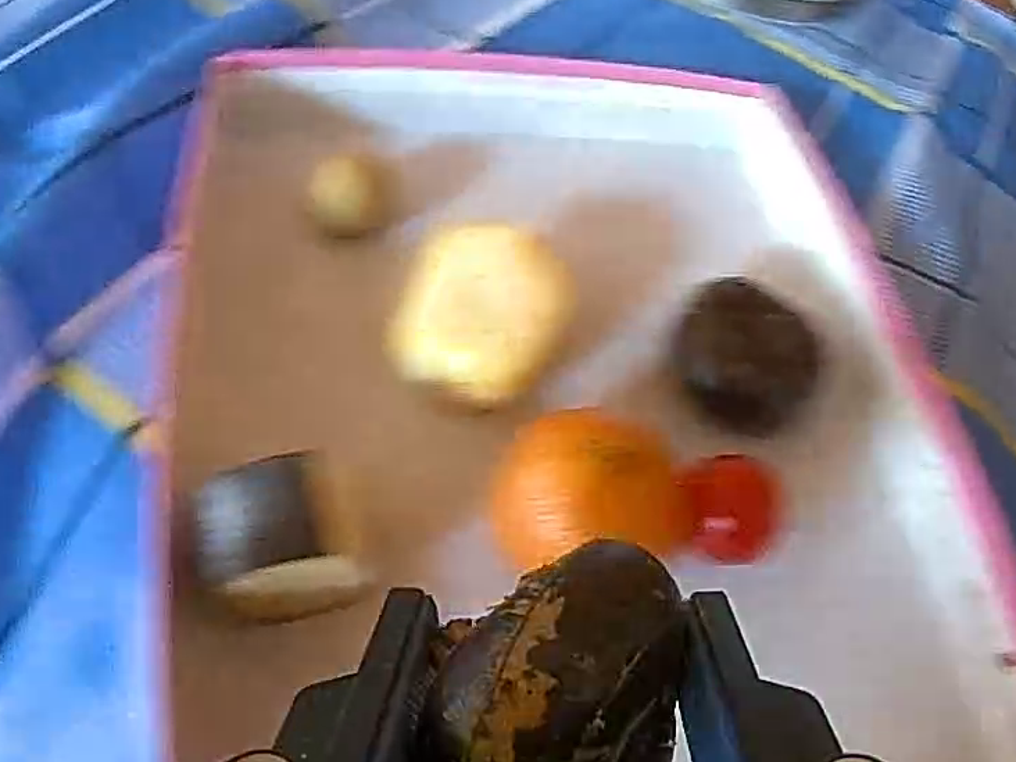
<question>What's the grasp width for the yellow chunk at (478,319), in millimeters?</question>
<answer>40 mm</answer>
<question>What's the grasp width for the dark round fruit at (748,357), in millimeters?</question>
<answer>38 mm</answer>
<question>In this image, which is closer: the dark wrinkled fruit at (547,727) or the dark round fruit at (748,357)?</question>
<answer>the dark wrinkled fruit</answer>
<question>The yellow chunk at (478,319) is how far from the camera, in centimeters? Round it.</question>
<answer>20 cm</answer>
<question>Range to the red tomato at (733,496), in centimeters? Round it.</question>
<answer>19 cm</answer>
